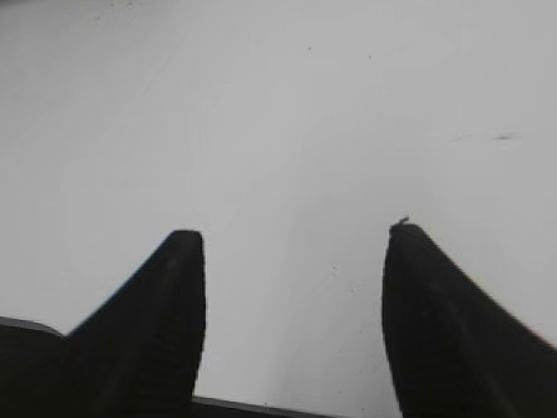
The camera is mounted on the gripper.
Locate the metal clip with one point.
I don't see the metal clip anywhere in the frame.

